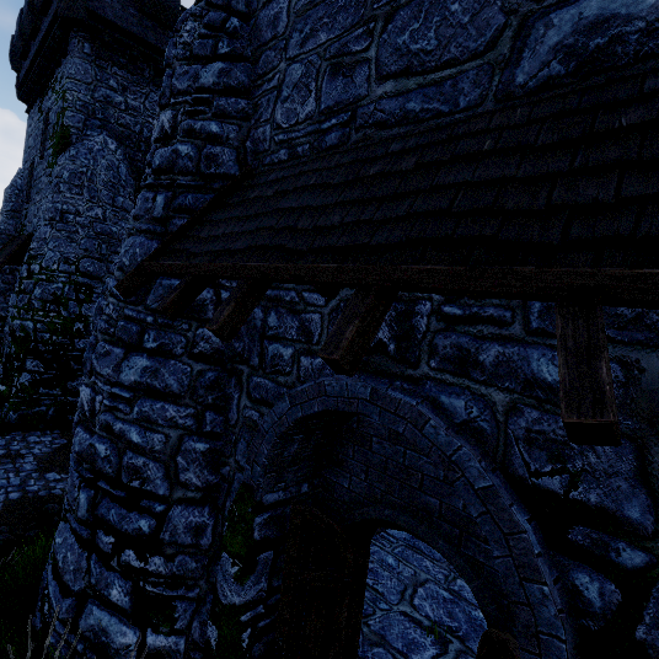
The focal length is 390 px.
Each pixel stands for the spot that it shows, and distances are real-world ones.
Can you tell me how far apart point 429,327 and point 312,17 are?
387 cm

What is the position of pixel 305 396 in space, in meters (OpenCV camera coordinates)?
(-0.24, 0.66, 3.98)

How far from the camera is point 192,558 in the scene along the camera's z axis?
4.98m

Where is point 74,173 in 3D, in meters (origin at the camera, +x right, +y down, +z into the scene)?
(-8.94, -5.47, 13.41)

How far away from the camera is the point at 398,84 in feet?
11.3

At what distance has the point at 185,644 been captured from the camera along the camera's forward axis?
492cm

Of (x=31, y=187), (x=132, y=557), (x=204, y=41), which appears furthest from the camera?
(x=31, y=187)

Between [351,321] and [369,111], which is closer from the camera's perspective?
[351,321]

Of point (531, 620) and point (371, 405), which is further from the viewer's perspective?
point (371, 405)

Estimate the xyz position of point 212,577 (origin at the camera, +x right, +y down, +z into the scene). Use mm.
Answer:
(-1437, 3011, 4970)

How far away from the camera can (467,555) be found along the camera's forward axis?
3898mm

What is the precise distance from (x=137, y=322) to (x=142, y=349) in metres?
0.39

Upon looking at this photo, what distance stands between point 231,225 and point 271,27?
2.98 metres

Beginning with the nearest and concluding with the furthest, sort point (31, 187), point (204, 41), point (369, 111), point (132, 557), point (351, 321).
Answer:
point (351, 321), point (369, 111), point (132, 557), point (204, 41), point (31, 187)

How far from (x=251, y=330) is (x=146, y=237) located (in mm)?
2207

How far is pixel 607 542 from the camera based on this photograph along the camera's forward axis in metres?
2.31

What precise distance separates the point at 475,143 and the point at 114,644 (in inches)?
256

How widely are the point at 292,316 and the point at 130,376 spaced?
8.02ft

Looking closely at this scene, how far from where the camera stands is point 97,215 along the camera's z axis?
13.9 meters

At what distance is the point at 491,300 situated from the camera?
9.21 ft

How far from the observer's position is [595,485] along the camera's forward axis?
2358 mm

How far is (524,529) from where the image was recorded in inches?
100.0

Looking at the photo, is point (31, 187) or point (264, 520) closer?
point (264, 520)
